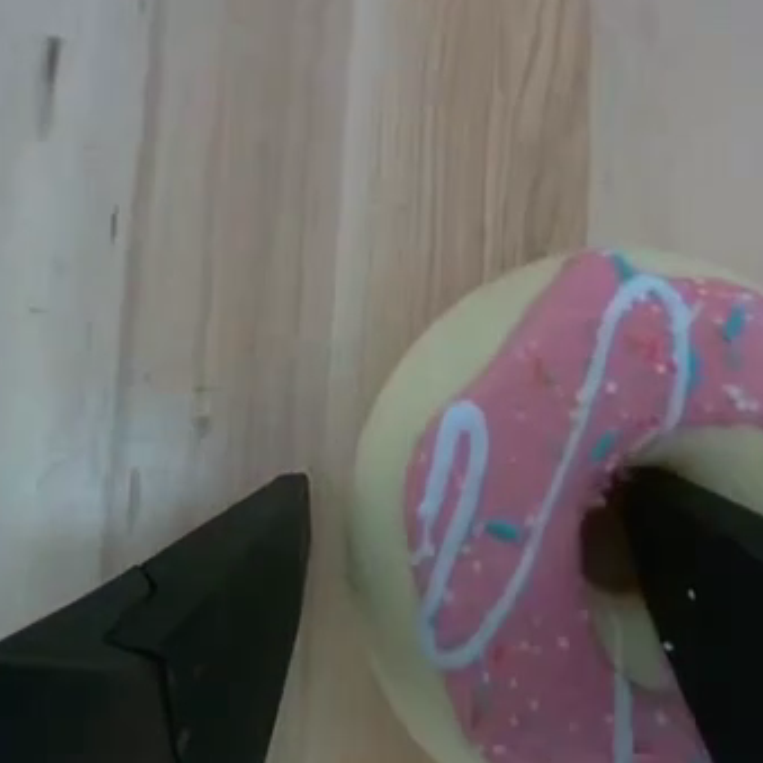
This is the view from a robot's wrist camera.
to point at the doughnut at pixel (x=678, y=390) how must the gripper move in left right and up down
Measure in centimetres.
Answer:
2.5 right, 2.1 up
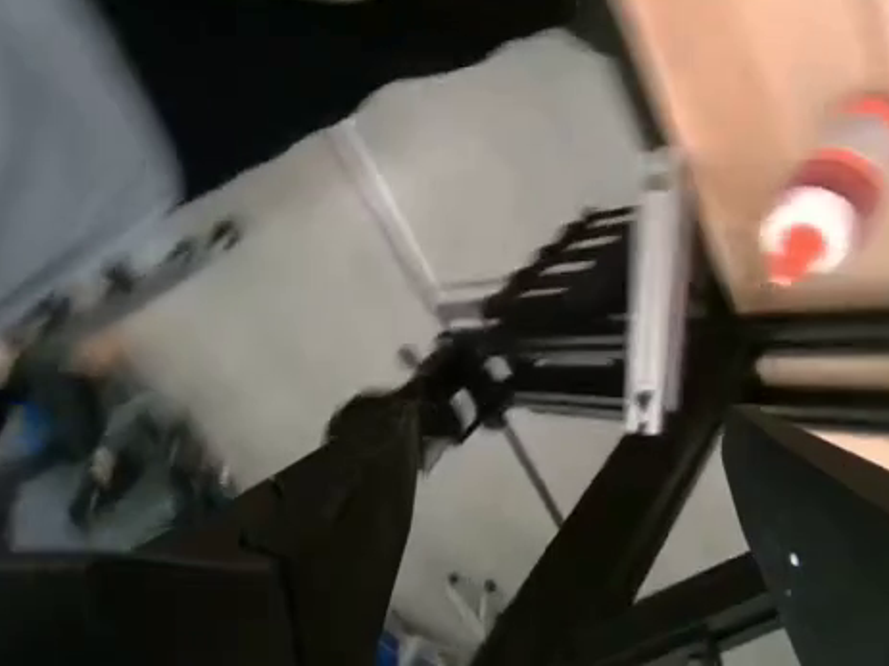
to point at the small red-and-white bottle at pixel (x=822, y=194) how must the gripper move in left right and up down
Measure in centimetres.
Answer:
9.9 right, 2.1 up
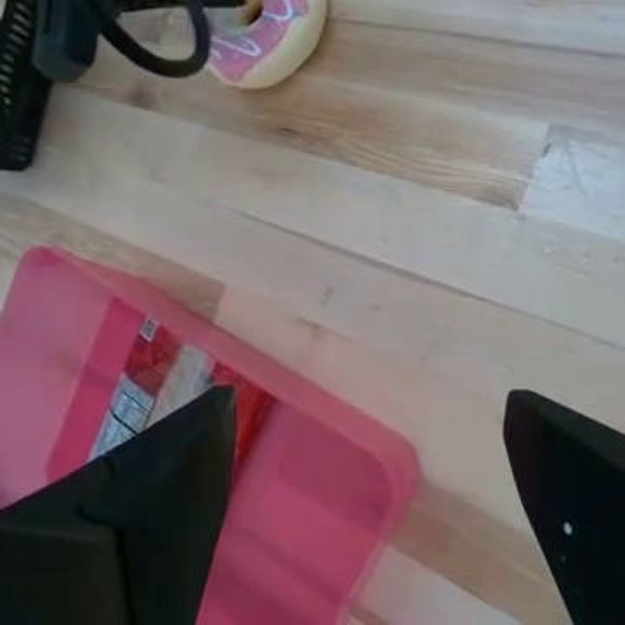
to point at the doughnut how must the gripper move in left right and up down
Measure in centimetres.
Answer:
4.0 left, 8.9 up
